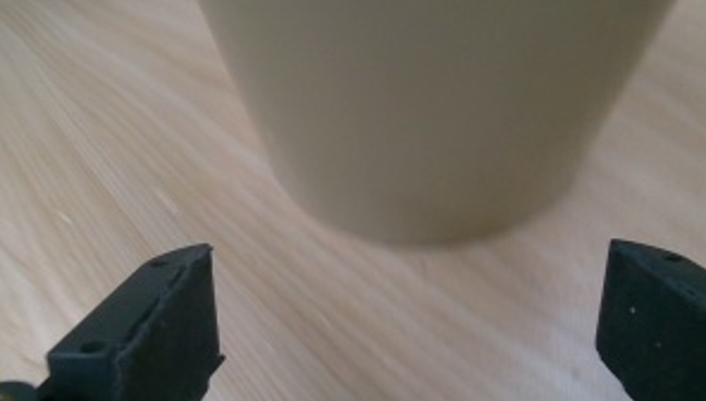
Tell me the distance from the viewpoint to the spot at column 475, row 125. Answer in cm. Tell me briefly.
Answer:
Roughly 13.3 centimetres from the viewpoint.
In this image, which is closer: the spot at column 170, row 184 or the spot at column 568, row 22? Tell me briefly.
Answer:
Pretty sure it's the spot at column 568, row 22.
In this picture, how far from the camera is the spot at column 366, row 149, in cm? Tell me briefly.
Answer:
The spot at column 366, row 149 sits about 14.5 centimetres away.
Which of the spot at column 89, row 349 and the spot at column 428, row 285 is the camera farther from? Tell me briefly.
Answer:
I'd go with the spot at column 428, row 285.
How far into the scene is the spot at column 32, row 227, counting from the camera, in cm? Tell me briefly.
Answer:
Roughly 20.5 centimetres.
